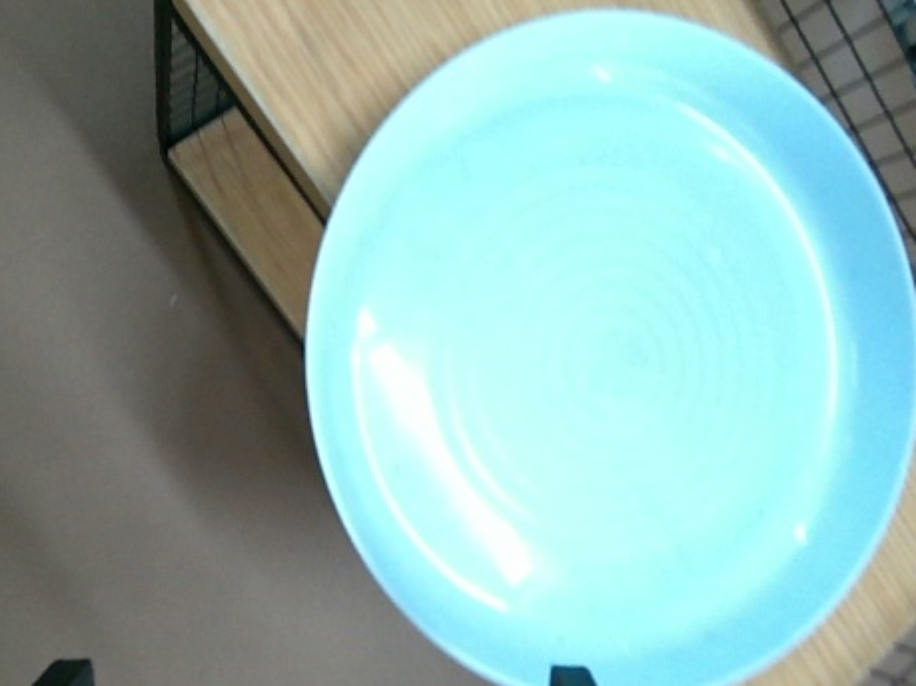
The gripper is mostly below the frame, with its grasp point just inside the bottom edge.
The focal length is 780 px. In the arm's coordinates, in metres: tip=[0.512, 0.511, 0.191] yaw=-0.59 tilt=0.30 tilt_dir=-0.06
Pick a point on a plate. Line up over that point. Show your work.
Plate: pixel (617, 349)
Where the gripper would land: (242, 548)
Offset right in the image ≈ 0.091 m
Offset up in the image ≈ 0.076 m
Image right, in the arm's axes = (cos(yaw), sin(yaw)) = (cos(-0.59), sin(-0.59)) = (0.831, -0.556)
Image up, in the arm's axes = (-sin(yaw), cos(yaw)) = (0.556, 0.831)
Move = offset right · image right + offset up · image up = 0.091 · (0.831, -0.556) + 0.076 · (0.556, 0.831) = (0.118, 0.013) m
New position = tip + move = (0.512, 0.511) + (0.118, 0.013) = (0.630, 0.524) m
Length of the move = √(0.118² + 0.013²) = 0.119 m
Lined up before the move (within 0.02 m)? 0.119 ≥ 0.02, so no
